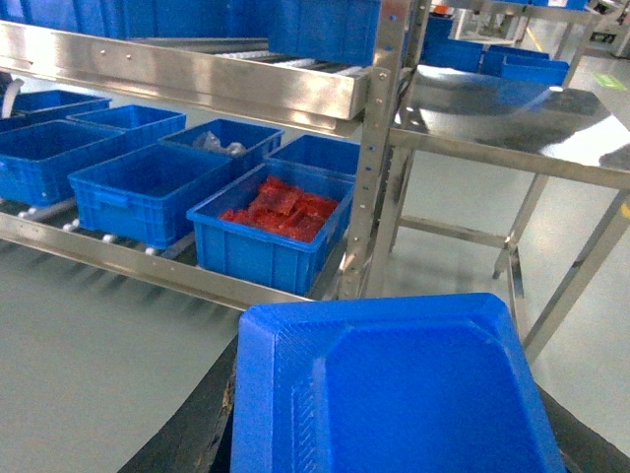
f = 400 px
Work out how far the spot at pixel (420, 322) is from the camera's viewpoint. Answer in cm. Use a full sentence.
The spot at pixel (420, 322) has a depth from the camera of 6.7 cm.
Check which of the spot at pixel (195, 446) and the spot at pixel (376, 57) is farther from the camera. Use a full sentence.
Between the spot at pixel (376, 57) and the spot at pixel (195, 446), the one that lies farther from the camera is the spot at pixel (376, 57).
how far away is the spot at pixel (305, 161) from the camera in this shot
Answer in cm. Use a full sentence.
The scene depth at the spot at pixel (305, 161) is 177.0 cm.
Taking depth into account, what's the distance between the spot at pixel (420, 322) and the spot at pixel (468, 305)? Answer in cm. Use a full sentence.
The distance of the spot at pixel (420, 322) from the spot at pixel (468, 305) is about 1.0 cm.
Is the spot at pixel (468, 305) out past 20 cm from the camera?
No.
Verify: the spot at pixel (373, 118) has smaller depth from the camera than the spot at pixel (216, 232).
Yes.
